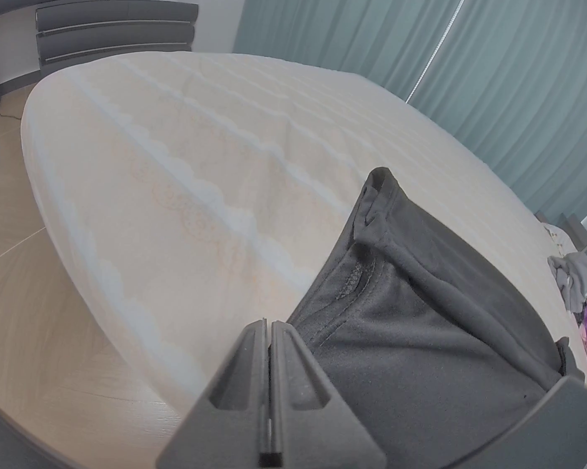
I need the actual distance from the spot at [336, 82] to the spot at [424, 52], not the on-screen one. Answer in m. About 1.120 m apart.
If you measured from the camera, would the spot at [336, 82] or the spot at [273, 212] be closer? That would be the spot at [273, 212].
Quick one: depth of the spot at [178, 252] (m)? 0.100 m, roughly.
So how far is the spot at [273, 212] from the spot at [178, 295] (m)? They're about 0.077 m apart.
